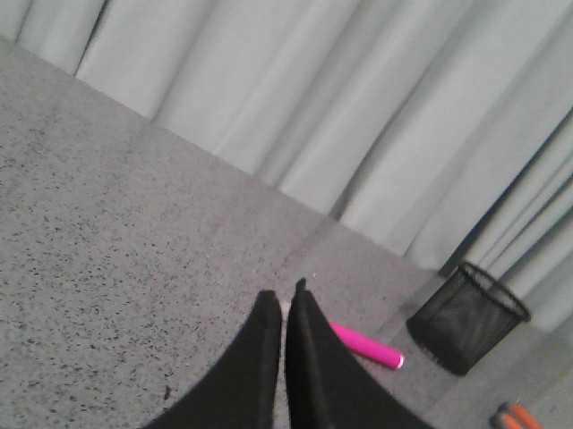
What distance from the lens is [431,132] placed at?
2.051ft

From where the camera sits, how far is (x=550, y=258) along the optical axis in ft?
2.500

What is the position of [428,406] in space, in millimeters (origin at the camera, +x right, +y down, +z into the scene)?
(125, 186, 395)

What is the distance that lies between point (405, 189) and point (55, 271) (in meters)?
0.503

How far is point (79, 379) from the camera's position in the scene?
0.750 feet

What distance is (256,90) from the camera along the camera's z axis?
56.9 cm

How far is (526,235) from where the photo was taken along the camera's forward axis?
752mm

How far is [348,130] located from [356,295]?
236mm

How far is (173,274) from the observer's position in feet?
1.117

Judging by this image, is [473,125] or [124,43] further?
[473,125]

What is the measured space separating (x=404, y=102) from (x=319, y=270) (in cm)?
29.2

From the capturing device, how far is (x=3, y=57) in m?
0.475

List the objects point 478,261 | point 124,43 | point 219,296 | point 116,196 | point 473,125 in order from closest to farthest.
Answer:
1. point 219,296
2. point 116,196
3. point 124,43
4. point 473,125
5. point 478,261

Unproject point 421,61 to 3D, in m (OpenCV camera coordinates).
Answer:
(0.181, -0.183, 0.599)

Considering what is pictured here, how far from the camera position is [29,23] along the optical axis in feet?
1.726

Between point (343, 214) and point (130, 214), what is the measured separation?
0.386 metres

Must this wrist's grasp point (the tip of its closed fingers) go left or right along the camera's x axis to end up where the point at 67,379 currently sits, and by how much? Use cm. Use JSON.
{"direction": "left", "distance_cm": 11.0}

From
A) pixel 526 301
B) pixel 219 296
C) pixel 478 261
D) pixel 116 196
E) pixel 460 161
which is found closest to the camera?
pixel 219 296

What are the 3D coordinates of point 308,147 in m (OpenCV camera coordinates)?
(0.030, -0.071, 0.627)

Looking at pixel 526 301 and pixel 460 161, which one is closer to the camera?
pixel 460 161

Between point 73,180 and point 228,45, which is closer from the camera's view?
point 73,180

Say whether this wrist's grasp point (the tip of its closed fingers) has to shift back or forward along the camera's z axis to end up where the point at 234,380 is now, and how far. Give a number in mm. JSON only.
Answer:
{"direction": "back", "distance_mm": 44}

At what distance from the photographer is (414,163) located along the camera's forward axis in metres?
0.643

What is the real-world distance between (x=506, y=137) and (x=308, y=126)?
1.002ft

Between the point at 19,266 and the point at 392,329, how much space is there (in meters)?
0.362

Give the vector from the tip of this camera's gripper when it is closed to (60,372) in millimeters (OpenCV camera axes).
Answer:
(-114, 56, 110)

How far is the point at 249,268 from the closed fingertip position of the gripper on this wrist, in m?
0.301
